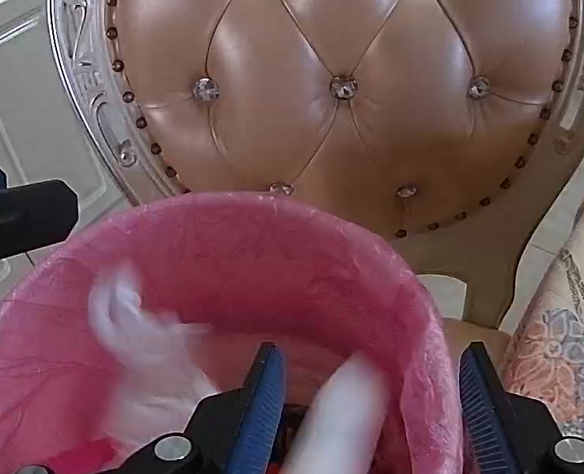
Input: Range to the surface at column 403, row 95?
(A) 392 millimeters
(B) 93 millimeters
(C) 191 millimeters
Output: (A)
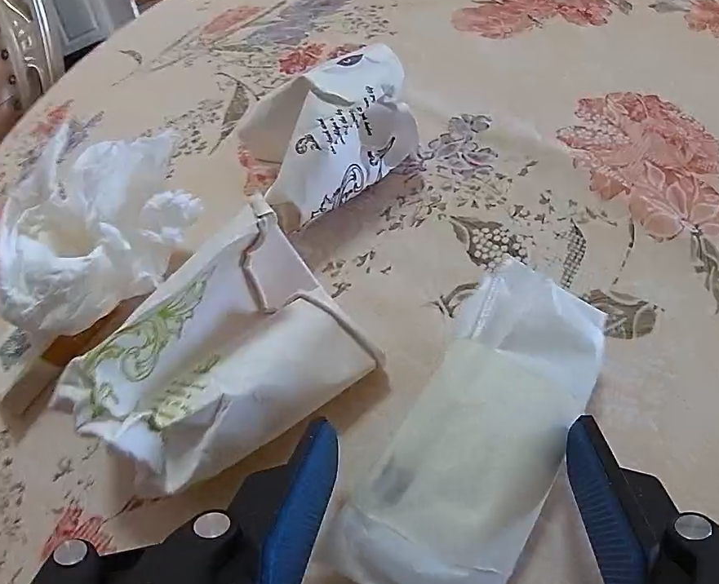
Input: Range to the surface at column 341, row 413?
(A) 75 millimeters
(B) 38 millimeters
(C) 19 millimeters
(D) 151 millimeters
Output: (D)
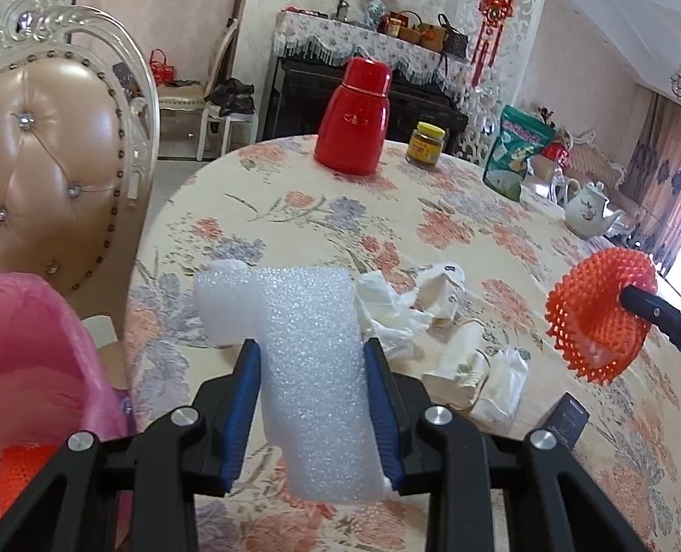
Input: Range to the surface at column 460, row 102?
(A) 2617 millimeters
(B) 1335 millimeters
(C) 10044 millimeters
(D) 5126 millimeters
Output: (A)
